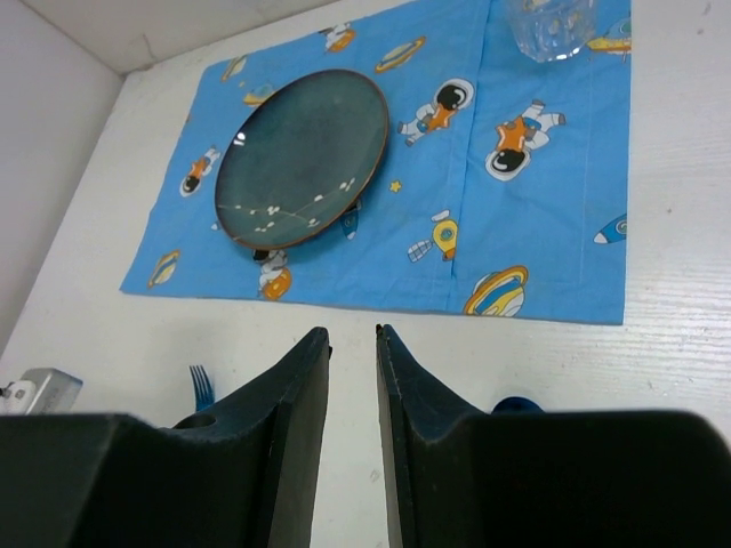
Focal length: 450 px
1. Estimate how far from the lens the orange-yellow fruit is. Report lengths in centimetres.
Not in the image.
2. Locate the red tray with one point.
No red tray in view.
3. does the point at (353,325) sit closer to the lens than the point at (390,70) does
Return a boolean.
True
